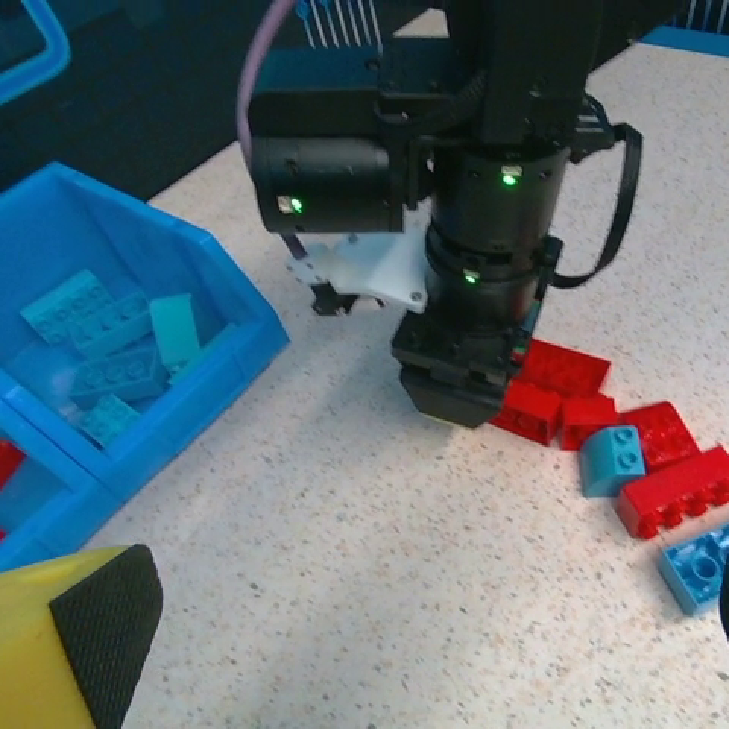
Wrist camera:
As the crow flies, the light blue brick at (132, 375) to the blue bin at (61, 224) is 16.1cm.
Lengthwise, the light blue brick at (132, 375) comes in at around 7.2cm.
